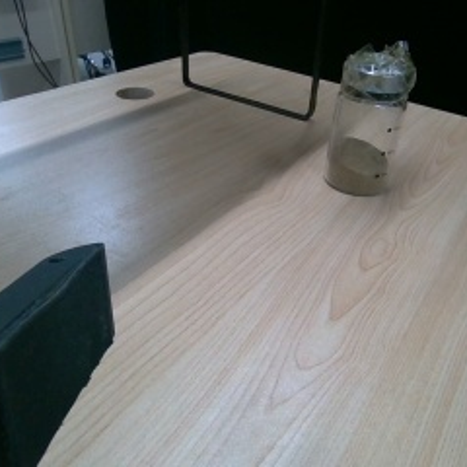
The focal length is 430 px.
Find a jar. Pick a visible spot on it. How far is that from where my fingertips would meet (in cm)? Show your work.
Where the fingertips would meet: pixel (294, 263), depth ≈ 11.4 cm
Jar: pixel (366, 121), depth ≈ 45.8 cm
Forward = object depth − fingertip depth = 45.8 − 11.4 = 34.4 cm
Right of the fingertips ≈ 10.7 cm
Down from the fingertips ≈ -13.1 cm
Distance = √(forward² + right² + down²) = √(34.4² + 10.7² + (-13.1)²) = 38.3 cm
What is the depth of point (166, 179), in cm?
49.3
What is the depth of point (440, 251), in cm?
41.7
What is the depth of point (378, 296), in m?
0.358
